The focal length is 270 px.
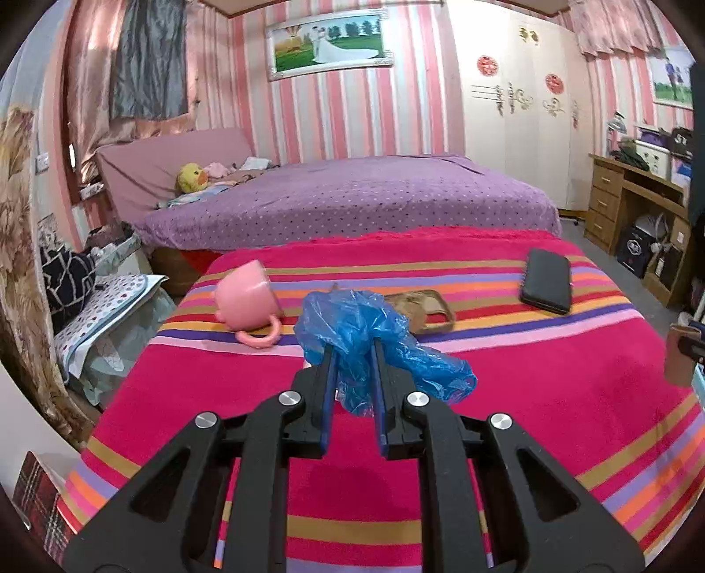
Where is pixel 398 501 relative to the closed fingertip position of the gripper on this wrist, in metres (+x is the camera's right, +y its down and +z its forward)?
(0.031, 0.116, 0.008)

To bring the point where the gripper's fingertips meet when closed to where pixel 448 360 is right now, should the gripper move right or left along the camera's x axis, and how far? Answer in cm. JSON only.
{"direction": "right", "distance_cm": 4.5}

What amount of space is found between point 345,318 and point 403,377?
40 millimetres

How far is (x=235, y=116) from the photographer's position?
2541 millimetres

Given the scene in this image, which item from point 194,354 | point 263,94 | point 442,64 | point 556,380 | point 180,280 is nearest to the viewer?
point 556,380

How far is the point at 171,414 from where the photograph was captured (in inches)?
7.99

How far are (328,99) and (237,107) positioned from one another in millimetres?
1088

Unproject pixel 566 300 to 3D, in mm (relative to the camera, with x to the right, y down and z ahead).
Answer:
(288, 27, 282)

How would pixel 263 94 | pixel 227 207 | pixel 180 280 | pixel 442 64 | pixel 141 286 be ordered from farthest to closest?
1. pixel 263 94
2. pixel 442 64
3. pixel 180 280
4. pixel 227 207
5. pixel 141 286

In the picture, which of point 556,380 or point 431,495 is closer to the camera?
point 431,495

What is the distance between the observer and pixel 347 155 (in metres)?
2.75

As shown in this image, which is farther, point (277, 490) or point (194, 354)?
point (194, 354)

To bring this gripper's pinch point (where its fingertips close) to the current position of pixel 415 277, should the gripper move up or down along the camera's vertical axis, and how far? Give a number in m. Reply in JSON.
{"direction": "up", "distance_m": 0.040}

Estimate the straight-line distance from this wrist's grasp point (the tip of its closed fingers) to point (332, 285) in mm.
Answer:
258

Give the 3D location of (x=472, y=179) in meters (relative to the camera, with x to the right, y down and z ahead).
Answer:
(0.561, -0.472, 1.125)

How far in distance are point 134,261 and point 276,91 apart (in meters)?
2.41

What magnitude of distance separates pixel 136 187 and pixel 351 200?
1358 millimetres

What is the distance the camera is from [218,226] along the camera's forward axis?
1088 millimetres

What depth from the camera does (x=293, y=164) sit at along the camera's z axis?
9.271 ft

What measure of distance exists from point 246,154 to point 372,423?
3.09m

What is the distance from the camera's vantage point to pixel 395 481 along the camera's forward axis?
0.15 m

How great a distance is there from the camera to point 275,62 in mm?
2194

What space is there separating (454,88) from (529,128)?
0.80 metres

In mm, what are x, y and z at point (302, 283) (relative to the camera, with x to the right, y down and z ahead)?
(-74, 4, 396)

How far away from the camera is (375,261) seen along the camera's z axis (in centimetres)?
42.5

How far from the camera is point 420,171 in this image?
1405mm

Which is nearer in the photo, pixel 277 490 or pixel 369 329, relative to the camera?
pixel 277 490
